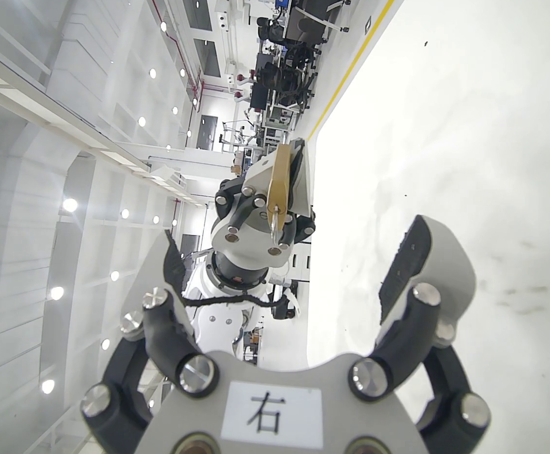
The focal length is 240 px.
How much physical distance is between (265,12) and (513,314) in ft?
16.08

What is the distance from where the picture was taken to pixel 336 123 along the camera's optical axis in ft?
1.54

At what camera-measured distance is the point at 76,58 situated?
2.79 m

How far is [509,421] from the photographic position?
0.13 metres

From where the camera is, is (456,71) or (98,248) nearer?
(456,71)

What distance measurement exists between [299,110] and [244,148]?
2037mm

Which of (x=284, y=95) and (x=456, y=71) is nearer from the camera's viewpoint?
(x=456, y=71)

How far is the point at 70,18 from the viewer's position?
263.7cm

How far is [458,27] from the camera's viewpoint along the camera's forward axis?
7.01 inches

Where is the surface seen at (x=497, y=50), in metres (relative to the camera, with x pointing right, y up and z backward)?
(0.160, 0.126, -0.145)

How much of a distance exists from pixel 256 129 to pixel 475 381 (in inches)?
249.62

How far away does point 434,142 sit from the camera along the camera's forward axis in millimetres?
207

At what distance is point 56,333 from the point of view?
10.639 ft

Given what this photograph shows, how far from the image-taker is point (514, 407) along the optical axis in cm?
12.5

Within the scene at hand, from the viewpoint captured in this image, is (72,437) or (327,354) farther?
(72,437)

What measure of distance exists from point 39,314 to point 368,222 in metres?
4.36

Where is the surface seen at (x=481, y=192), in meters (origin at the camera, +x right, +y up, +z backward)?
(0.148, 0.024, -0.159)

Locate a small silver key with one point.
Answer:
(276, 221)
